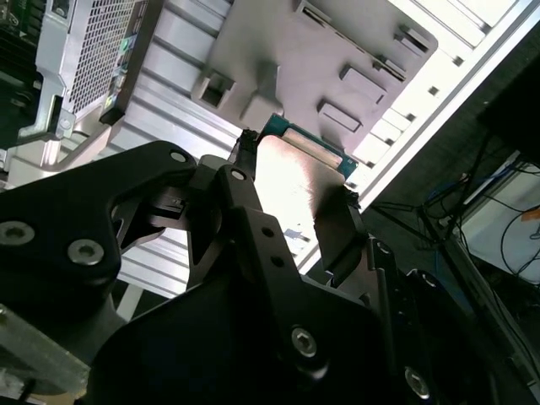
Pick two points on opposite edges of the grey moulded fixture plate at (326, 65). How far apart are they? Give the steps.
Physical size ≈ 22.9 cm
Edges: (215, 40), (406, 86)
Apparent size = √((406 - 215)² + (86 - 40)²) = 196 px
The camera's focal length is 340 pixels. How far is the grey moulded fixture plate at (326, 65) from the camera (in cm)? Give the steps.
Depth = focal length · physical size / apparent size = 340 · 22.9 / 196 = 39.7 cm
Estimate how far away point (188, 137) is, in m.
0.448
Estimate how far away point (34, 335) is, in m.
0.056
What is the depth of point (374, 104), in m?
0.407
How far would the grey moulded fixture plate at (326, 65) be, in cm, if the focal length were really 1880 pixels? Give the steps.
Depth = focal length · physical size / apparent size = 1880 · 22.9 / 196 = 219.7 cm
